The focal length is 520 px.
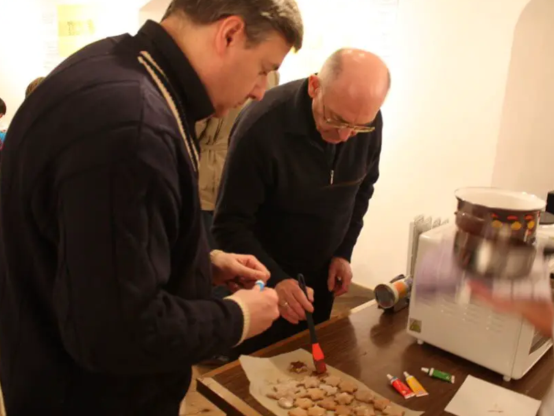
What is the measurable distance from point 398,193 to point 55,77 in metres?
2.57

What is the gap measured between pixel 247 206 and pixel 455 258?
2.18 ft

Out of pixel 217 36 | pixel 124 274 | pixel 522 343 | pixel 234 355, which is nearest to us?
pixel 124 274

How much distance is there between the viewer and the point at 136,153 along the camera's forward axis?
25.0 inches

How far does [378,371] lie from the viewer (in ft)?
4.04

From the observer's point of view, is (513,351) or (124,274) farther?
(513,351)

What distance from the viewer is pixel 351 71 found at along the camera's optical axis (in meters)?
1.40

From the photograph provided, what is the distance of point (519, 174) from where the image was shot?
2.78 meters

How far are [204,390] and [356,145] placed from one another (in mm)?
933

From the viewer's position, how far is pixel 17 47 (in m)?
5.83

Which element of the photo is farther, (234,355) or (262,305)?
(234,355)

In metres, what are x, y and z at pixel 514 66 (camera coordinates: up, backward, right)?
(0.68, -2.50, 1.14)

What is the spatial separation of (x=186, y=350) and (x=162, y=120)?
325 mm

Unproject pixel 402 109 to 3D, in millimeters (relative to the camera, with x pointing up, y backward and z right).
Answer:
(554, -2929, 704)

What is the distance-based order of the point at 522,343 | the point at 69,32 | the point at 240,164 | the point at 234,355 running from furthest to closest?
the point at 69,32 → the point at 234,355 → the point at 240,164 → the point at 522,343

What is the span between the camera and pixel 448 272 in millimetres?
1111

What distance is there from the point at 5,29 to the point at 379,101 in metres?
5.77

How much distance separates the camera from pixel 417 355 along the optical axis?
131cm

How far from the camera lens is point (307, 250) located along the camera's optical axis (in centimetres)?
171

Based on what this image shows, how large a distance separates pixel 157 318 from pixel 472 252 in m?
0.67

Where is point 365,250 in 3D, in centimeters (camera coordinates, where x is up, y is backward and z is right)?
(-28, -334, 57)

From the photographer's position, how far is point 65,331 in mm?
680

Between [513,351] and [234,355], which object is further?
[234,355]
